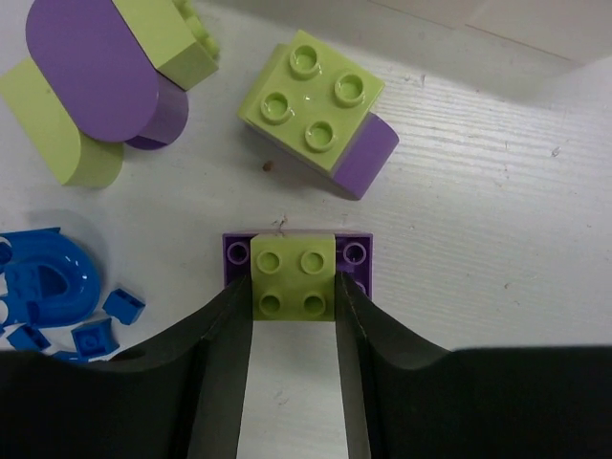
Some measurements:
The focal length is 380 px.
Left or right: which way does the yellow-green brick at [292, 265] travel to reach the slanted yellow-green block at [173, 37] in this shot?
left
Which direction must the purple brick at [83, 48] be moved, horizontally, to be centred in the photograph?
right
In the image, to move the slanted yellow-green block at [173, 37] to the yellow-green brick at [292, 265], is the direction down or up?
down
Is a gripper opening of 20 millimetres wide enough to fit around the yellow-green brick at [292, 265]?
Nope
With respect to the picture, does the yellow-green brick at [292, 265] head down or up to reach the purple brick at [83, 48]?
up
